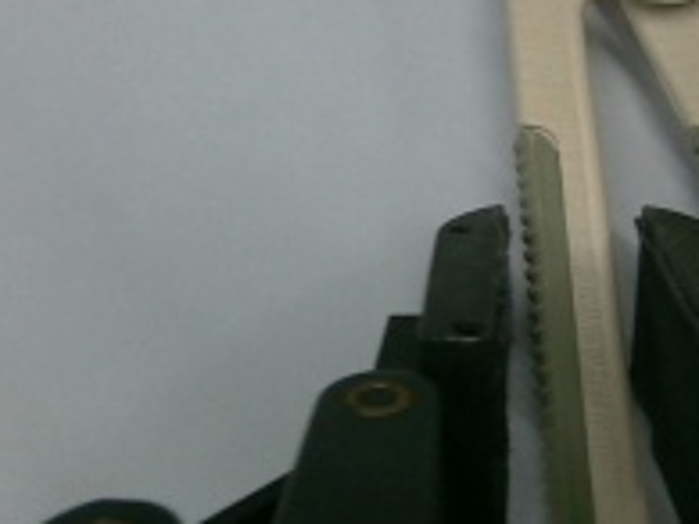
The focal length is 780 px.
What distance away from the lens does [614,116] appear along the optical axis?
0.372 ft

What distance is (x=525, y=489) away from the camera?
8.7 centimetres

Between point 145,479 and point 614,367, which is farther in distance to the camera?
point 145,479

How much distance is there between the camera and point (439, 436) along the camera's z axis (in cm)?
6.4

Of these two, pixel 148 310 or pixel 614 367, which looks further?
pixel 148 310

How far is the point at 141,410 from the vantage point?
0.383 ft

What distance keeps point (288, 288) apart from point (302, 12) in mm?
46

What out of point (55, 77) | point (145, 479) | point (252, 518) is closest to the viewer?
point (252, 518)

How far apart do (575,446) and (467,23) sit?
0.073 m

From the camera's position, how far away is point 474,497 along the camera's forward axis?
0.241ft

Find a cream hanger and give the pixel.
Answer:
(560, 263)

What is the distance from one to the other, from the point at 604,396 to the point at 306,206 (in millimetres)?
56

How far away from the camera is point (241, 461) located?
11.2 centimetres

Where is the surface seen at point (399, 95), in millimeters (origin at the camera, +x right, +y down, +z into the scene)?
(8, -26, 122)

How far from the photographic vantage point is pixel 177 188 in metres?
0.125

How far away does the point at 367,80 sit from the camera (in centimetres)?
12.4

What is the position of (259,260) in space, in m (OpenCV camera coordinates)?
(-0.012, 0.000, 0.119)
